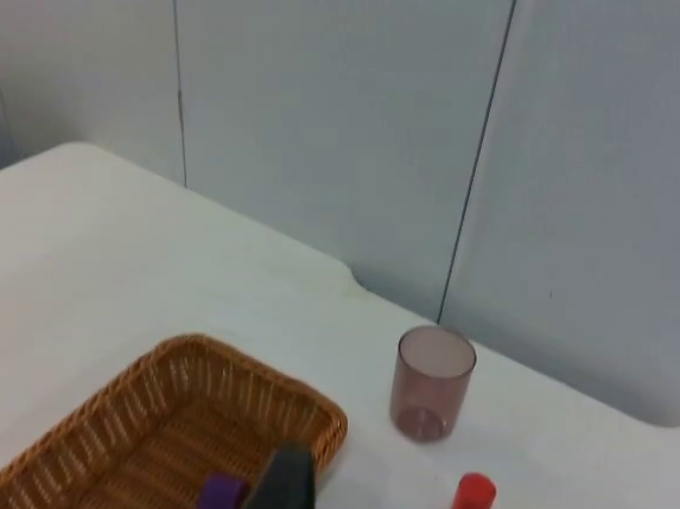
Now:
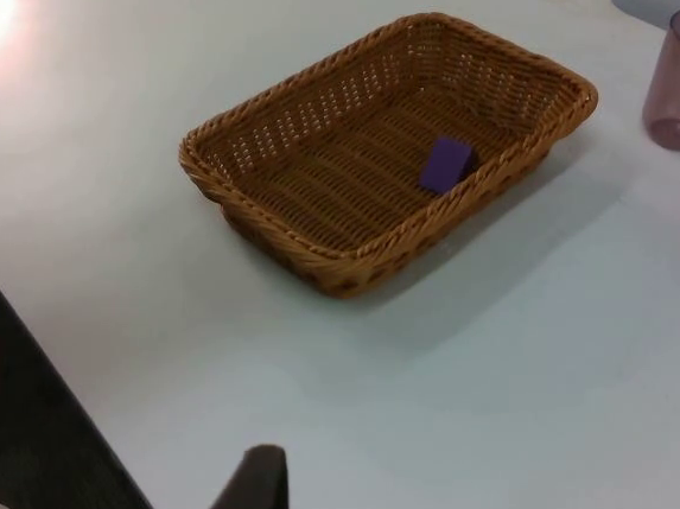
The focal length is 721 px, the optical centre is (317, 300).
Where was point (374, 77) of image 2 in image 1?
[138, 405]
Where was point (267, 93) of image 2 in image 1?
[22, 458]
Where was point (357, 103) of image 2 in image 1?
[123, 435]
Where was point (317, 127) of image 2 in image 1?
[81, 472]
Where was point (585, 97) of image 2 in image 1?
[336, 425]
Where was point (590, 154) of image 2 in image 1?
[350, 458]
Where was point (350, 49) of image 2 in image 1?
[111, 387]
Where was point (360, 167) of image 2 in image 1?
out of view
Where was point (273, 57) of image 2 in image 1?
[32, 373]
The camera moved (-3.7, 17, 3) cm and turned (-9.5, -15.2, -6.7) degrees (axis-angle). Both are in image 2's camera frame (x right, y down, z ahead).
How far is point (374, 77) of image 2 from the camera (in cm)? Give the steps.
Match in image 1: (138, 405)
Lens distortion: small
With the camera's turn undone = (138, 405) rotated by (9.5, 15.2, 6.7) degrees = (330, 273)
Disparity in y = 273 - 77 = 196 px
Pixels from centre = 273 - 300 = -27 px
Depth = (focal length * move down - pixels from centre * move ahead) / disparity = (721 * 17 - (-27) * 3) / 196 = (12257 - (-81)) / 196 = 12338 / 196 = 62.9 cm
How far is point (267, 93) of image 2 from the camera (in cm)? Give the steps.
Match in image 1: (22, 458)
Lens distortion: small
With the camera's turn undone = (22, 458) rotated by (9.5, 15.2, 6.7) degrees = (223, 308)
Disparity in y = 308 - 93 = 215 px
Pixels from centre = 308 - 300 = 8 px
Depth = (focal length * move down - pixels from centre * move ahead) / disparity = (721 * 17 - 8 * 3) / 215 = (12257 - 24) / 215 = 12233 / 215 = 56.9 cm
